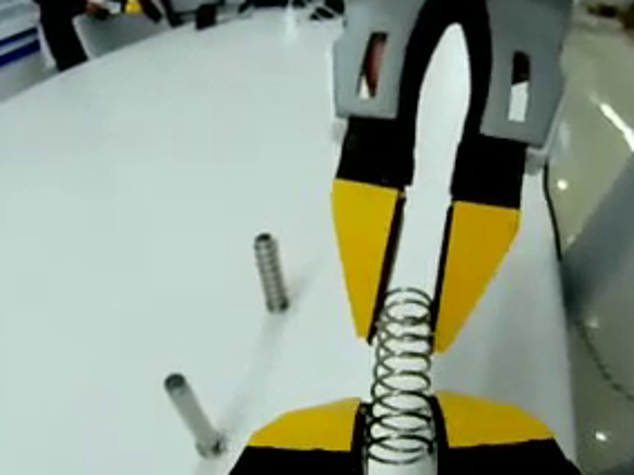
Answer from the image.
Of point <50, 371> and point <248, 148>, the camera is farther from point <248, 148>.
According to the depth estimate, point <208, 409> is 26.3 cm from the camera.
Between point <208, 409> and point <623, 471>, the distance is 24.7 cm.
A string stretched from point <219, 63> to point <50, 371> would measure 83.6 cm.
